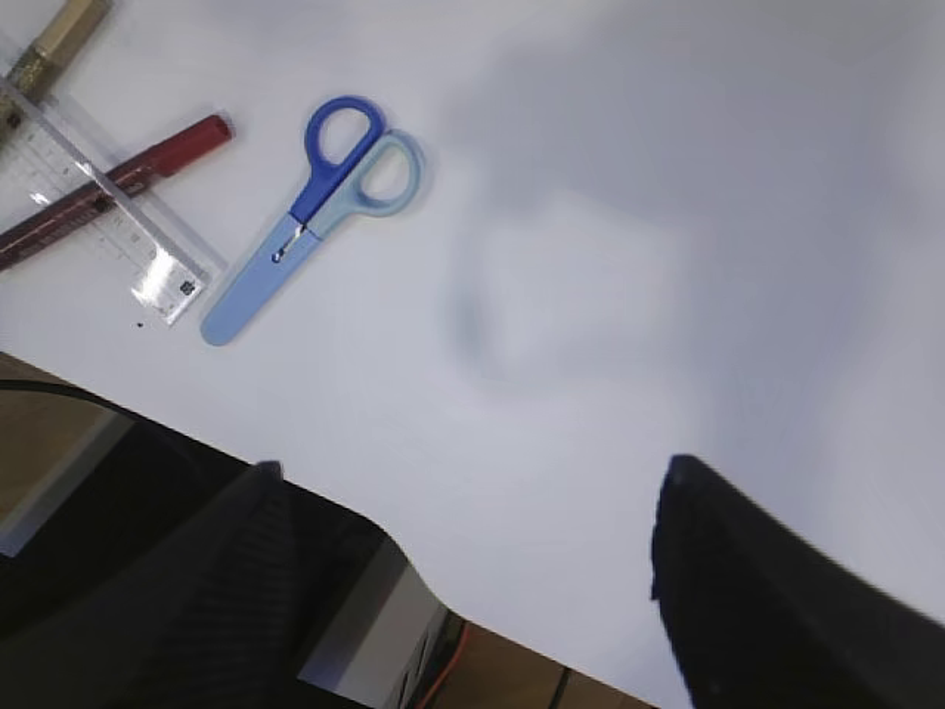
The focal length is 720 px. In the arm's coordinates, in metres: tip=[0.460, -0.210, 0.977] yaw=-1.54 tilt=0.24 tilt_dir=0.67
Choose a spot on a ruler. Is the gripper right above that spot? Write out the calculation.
Ruler: at (45, 166)
Where the gripper would land: (522, 284)
Error right in the image: about -0.208 m
Error up in the image: about 0.045 m
Image right, in the arm's axes = (cos(yaw), sin(yaw)) = (cos(-1.54), sin(-1.54)) = (0.031, -1.000)
Image up, in the arm's axes = (-sin(yaw), cos(yaw)) = (1.000, 0.031)
Move = error right * image right + error up * image up = -0.208 * (0.031, -1.000) + 0.045 * (1.000, 0.031) = (0.039, 0.209) m
Target = tip + move = (0.460, -0.210) + (0.039, 0.209) = (0.499, -0.001) m
Distance to move = sqrt(0.039^2 + 0.209^2) = 0.213 m
Lined up (within 0.02 m)? 0.213 >= 0.02, so no
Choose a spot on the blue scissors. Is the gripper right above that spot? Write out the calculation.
Blue scissors: at (332, 195)
Where the gripper would land: (522, 284)
Error right in the image: about -0.079 m
Error up in the image: about 0.035 m
Image right, in the arm's axes = (cos(yaw), sin(yaw)) = (cos(-1.54), sin(-1.54)) = (0.031, -1.000)
Image up, in the arm's axes = (-sin(yaw), cos(yaw)) = (1.000, 0.031)
Move = error right * image right + error up * image up = -0.079 * (0.031, -1.000) + 0.035 * (1.000, 0.031) = (0.033, 0.080) m
Target = tip + move = (0.460, -0.210) + (0.033, 0.080) = (0.493, -0.130) m
Distance to move = sqrt(0.033^2 + 0.080^2) = 0.087 m
Lined up (within 0.02 m)? 0.087 >= 0.02, so no
